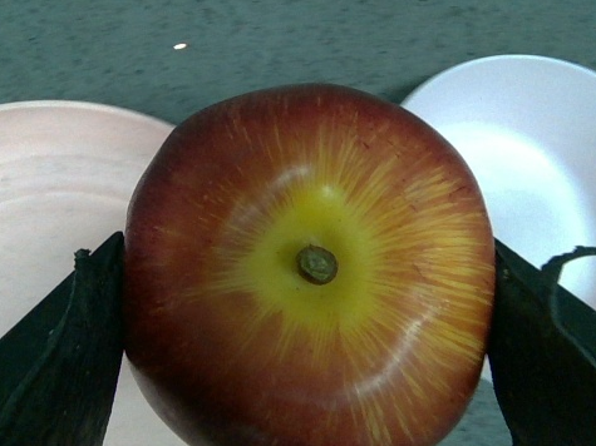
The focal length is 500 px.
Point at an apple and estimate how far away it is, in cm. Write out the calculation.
Location: (309, 264)
Opposite edges: (124, 269), (493, 269)
Size in the image = 493 - 124 = 369 px
Real size ≈ 6.4 cm
Depth = focal length · real size / size in the image = 500 · 6.4 / 369 = 8.7 cm
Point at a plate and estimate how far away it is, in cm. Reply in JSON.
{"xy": [555, 139], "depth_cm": 21.2}
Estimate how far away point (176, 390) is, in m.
0.08
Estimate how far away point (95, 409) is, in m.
0.08
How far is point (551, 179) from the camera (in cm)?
21.8
